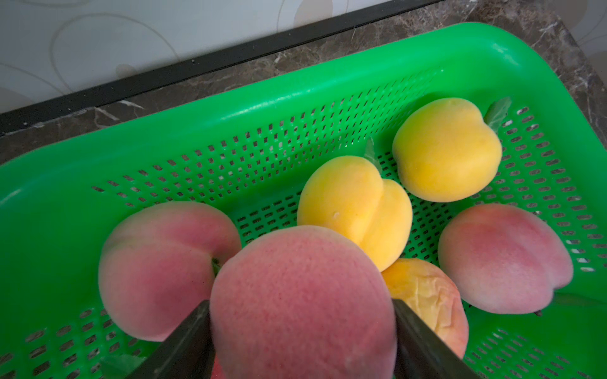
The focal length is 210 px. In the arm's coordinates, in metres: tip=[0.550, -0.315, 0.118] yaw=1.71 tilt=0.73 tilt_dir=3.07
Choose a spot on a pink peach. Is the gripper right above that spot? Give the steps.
Pink peach: at (302, 305)
Going straight down, the gripper lands at: (301, 309)
Offset right in the image ≈ -0.005 m
Offset up in the image ≈ 0.008 m
Image right, in the arm's axes = (cos(yaw), sin(yaw)) = (cos(1.71), sin(1.71)) = (-0.139, 0.990)
Image up, in the arm's axes = (-sin(yaw), cos(yaw)) = (-0.990, -0.139)
Move = offset right × image right + offset up × image up = -0.005 × (-0.139, 0.990) + 0.008 × (-0.990, -0.139) = (-0.007, -0.006) m
Target = tip + move = (0.550, -0.315) + (-0.007, -0.006) = (0.543, -0.321) m
Distance to move = √((-0.007)² + (-0.006)²) = 0.009 m
Lined up (within 0.02 m)? 0.009 < 0.02, so yes
